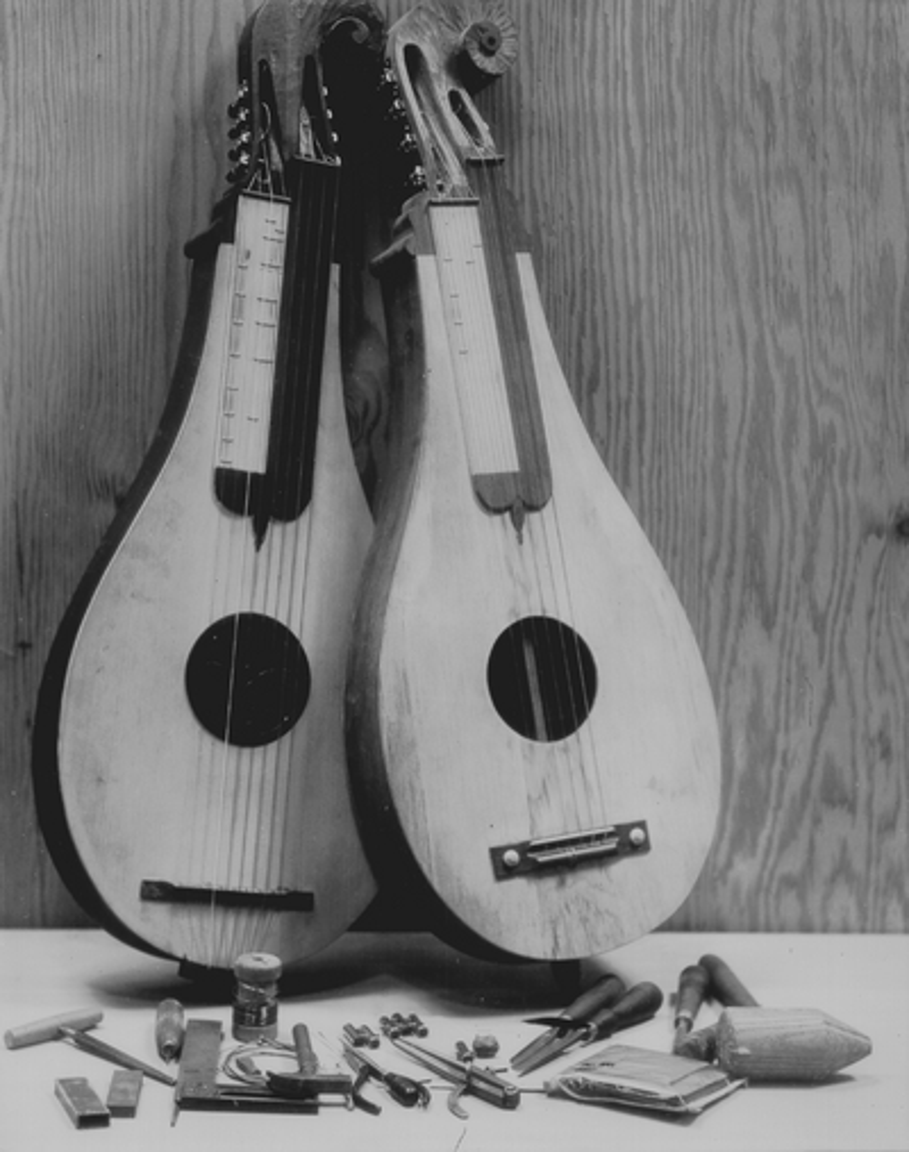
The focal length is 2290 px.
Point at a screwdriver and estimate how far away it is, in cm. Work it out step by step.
Location: (603, 1023)
Edges: (519, 1073), (660, 991)
Apparent span = √((660 − 519)² + (1073 − 991)²) = 163 px
Real span ≈ 15.1 cm
Depth = focal length × real span / apparent span = 2290 × 15.1 / 163 = 212.1 cm
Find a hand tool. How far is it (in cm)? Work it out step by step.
Location: (771, 1037)
Edges: (691, 1032), (866, 1055)
Apparent span = √((866 − 691)² + (1055 − 1032)²) = 177 px
Real span ≈ 15.4 cm
Depth = focal length × real span / apparent span = 2290 × 15.4 / 177 = 199.2 cm
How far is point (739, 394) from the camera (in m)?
2.486
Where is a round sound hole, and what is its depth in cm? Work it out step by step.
Location: (248, 680)
Edges: (244, 612), (251, 746)
Apparent span = √((251 − 244)² + (746 − 612)²) = 134 px
Real span ≈ 12.9 cm
Depth = focal length × real span / apparent span = 2290 × 12.9 / 134 = 220.5 cm
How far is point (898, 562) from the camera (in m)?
2.509
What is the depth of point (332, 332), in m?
2.274
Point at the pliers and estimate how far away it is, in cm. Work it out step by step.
Location: (387, 1080)
Edges: (344, 1055), (428, 1105)
Apparent span = √((428 − 344)² + (1105 − 1055)²) = 98 px
Real span ≈ 8.2 cm
Depth = focal length × real span / apparent span = 2290 × 8.2 / 98 = 191.6 cm
